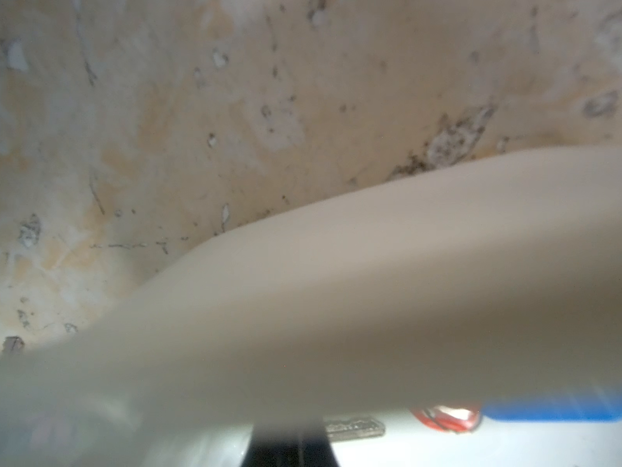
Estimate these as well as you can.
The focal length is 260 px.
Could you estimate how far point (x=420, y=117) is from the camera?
Approximately 68 mm.

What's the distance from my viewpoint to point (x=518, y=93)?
Roughly 65 mm.

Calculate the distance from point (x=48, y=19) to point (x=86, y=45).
Just about 11 mm.

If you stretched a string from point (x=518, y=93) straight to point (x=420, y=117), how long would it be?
Best guess: 22 mm.

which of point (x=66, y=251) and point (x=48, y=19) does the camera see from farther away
My answer is point (x=66, y=251).

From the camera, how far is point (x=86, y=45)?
Its depth is about 67 mm.

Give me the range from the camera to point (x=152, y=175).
Somewhere near 78 mm.

